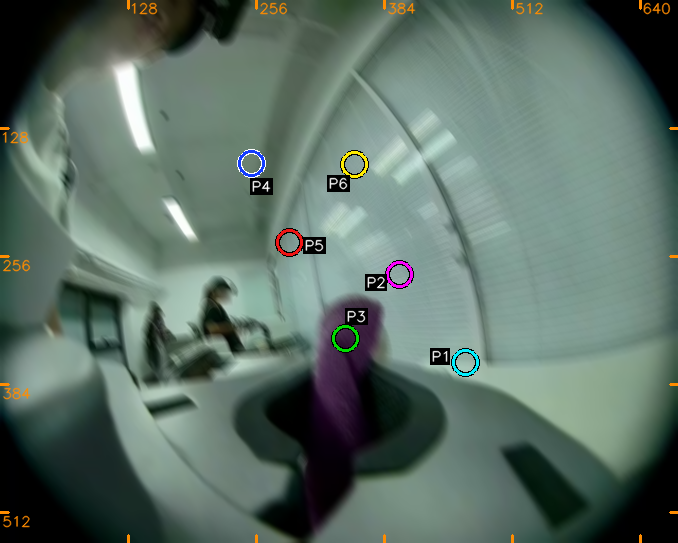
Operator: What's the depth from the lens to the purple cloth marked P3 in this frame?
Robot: About 8.2 cm
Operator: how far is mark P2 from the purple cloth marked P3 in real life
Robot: About 58.8 cm
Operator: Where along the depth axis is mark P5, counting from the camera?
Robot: About 209.5 cm
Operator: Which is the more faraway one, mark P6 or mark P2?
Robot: Mark P6
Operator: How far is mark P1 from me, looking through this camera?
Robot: About 39.1 cm
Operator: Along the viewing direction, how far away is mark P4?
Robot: About 214.2 cm
